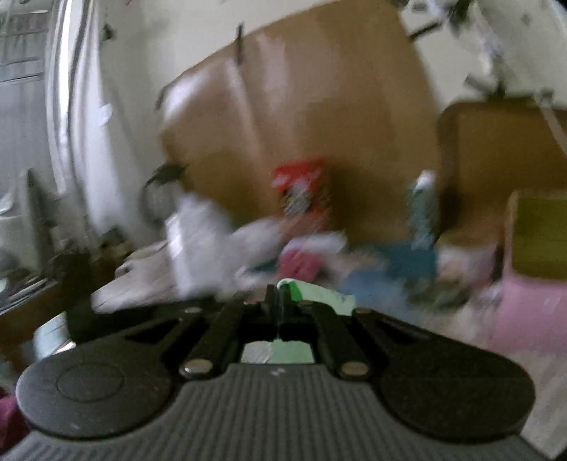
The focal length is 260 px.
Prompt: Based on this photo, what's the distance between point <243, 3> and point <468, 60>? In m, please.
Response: 0.545

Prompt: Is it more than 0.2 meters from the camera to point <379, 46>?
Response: Yes.

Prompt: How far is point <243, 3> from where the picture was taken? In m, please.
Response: 0.491

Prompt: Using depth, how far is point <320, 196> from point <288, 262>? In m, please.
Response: 0.158

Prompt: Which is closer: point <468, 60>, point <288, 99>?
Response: point <468, 60>

